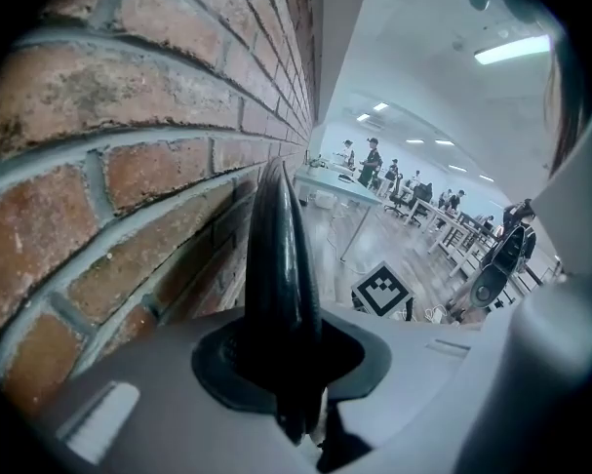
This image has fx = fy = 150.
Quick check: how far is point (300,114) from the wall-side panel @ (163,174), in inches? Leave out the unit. 31
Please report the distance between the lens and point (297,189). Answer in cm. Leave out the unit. 128
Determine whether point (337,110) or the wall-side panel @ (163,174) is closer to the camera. wall-side panel @ (163,174)
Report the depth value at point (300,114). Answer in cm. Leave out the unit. 61
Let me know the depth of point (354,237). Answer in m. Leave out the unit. 1.46
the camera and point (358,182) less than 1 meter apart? no
